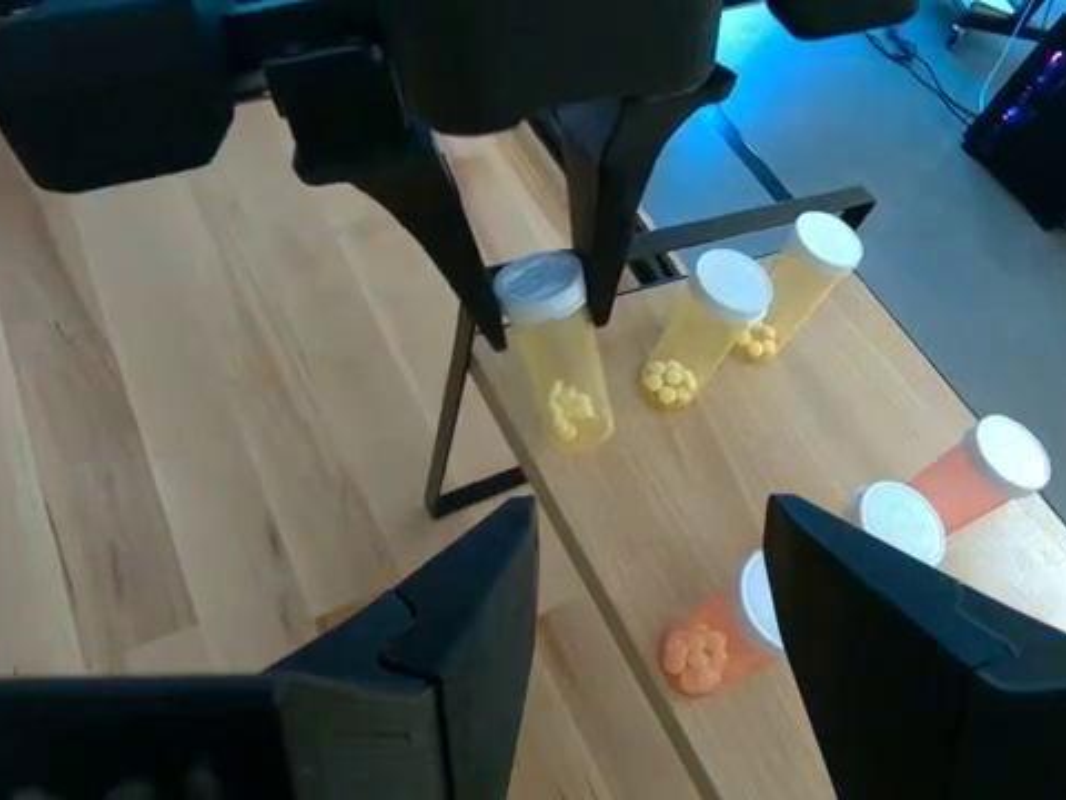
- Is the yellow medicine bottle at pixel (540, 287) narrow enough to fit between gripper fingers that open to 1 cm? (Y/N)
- N
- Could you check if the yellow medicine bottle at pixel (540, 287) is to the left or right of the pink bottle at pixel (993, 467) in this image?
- left
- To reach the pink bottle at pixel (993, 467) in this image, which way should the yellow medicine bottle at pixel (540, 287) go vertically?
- down
